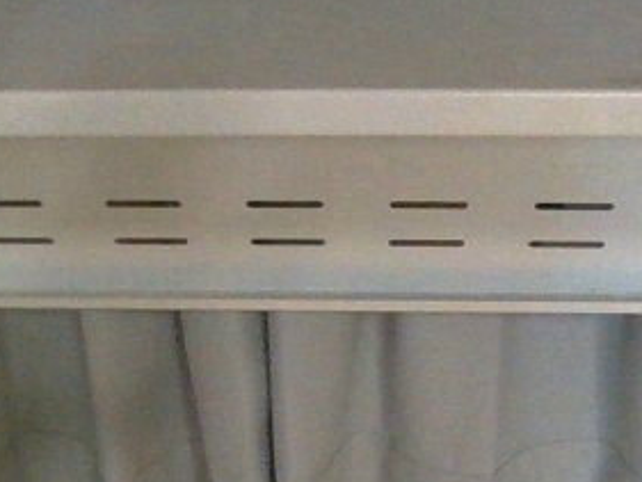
Give me the range from the camera to the surface at x=87, y=398. Roughly is fine.
74 cm
For the log: distance between the surface at x=218, y=426 and the surface at x=156, y=462? Roughly is fine.
8 cm
what is distance between the surface at x=26, y=357 and the surface at x=87, y=398
Roughly is fine.
6 cm
depth of the surface at x=26, y=357
Roughly is fine.
73 cm
How far is the surface at x=218, y=426 from me, looking through this camera? Roughly is fine.
71 cm
What distance separates the surface at x=416, y=421 from the camera? Roughly is fine.
69 cm
